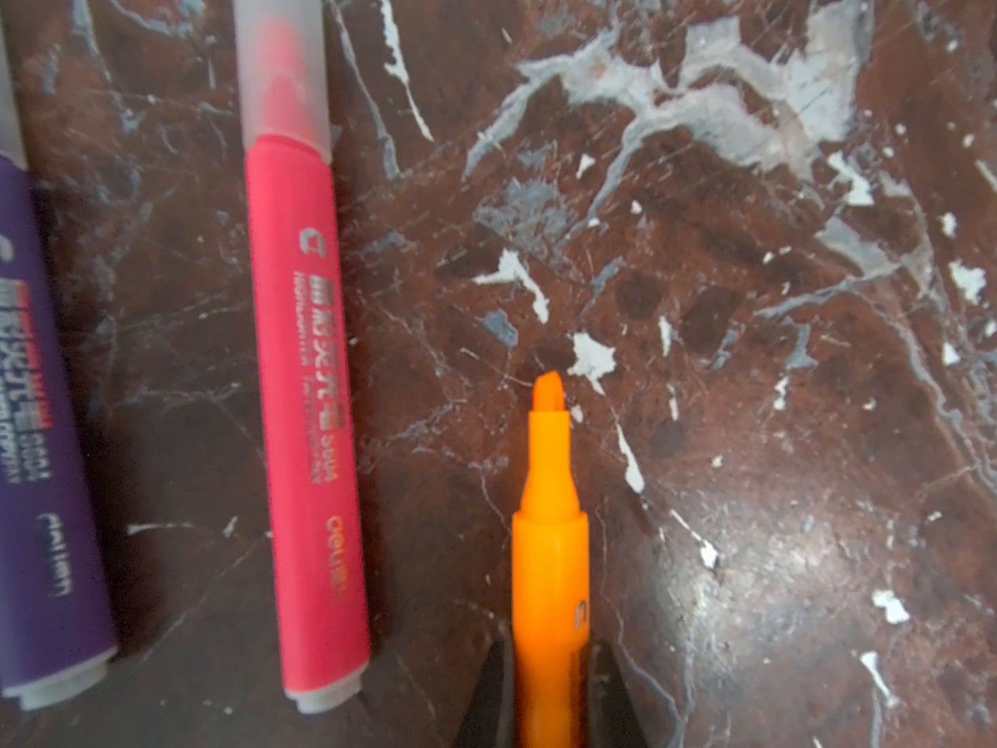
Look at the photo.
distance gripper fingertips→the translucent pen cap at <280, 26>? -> ~13.0 cm.
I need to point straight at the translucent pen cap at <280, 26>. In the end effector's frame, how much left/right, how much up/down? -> 5.2 cm to the left; 10.9 cm up.
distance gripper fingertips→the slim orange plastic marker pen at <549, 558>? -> ~2.8 cm.
